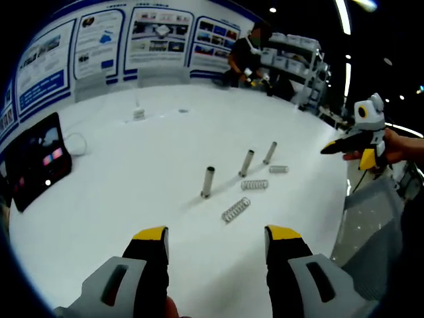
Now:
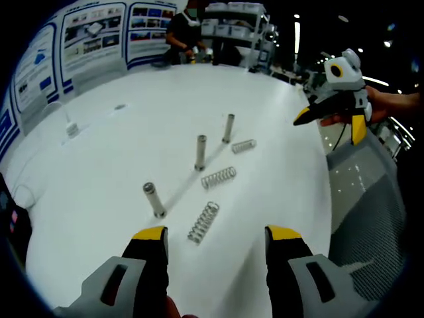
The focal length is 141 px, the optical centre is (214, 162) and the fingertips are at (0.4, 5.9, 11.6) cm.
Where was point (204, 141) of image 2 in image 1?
[252, 155]
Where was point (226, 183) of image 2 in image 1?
[259, 191]
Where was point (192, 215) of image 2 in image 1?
[228, 203]
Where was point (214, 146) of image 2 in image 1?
[257, 163]
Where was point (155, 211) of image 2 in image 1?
[203, 191]
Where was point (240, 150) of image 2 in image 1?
[275, 171]
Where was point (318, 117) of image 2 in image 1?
[342, 151]
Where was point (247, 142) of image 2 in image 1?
[282, 167]
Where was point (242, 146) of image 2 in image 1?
[278, 169]
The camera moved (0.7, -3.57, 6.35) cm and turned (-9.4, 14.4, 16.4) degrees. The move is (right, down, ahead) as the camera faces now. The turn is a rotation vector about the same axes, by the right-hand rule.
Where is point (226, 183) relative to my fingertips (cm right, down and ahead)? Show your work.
Match in image 1: (259, 191)
Lens distortion: small
Without the rotation = (259, 191) rotated by (9.4, -14.4, -16.4) degrees = (225, 159)
Disparity in y = 159 - 183 = -24 px
Pixels from centre = 159 - 162 = -3 px
Depth = (focal length × move down - pixels from centre × move ahead) / disparity = (141 × (-3.57) - (-3) × 6.35) / (-24) = (-503.37 - (-19.05)) / (-24) = -484.32 / (-24) = 20.2 cm
Right of the camera = (x - centre x) × depth / focal length = (226 - 214) × 20.2 / 141 = 1.7 cm
Down from the camera = (y - centre y) × depth / focal length = (183 - 162) × 20.2 / 141 = 3.0 cm
Offset = (right, down, depth) - fingertips = (1.7, 3.0, 20.2) - (0.4, 5.9, 11.6) = (1.3, -2.9, 8.6) cm
Would closing now pinch that exact spot? no
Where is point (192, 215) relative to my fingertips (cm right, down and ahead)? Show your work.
Match in image 1: (228, 203)
Lens distortion: small
Without the rotation = (228, 203) rotated by (9.4, -14.4, -16.4) degrees = (200, 179)
Disparity in y = 179 - 215 = -36 px
Pixels from centre = 179 - 162 = 17 px
Depth = (focal length × move down - pixels from centre × move ahead) / disparity = (141 × (-3.57) - 17 × 6.35) / (-36) = (-503.37 - 107.95) / (-36) = -611.32 / (-36) = 17.0 cm
Right of the camera ≈ -2.8 cm
Down from the camera ≈ 6.9 cm
Offset = (right, down, depth) - fingertips = (-2.8, 6.9, 17.0) - (0.4, 5.9, 11.6) = (-3.2, 1.0, 5.4) cm
Would closing now pinch that exact spot? no
